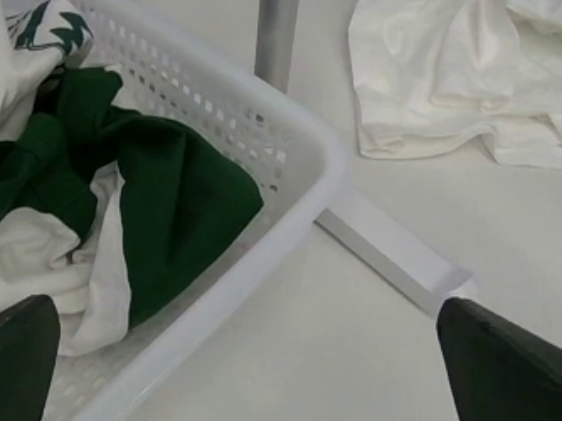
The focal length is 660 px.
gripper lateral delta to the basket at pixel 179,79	5.4 centimeters to the left
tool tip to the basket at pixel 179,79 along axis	27.3 centimeters
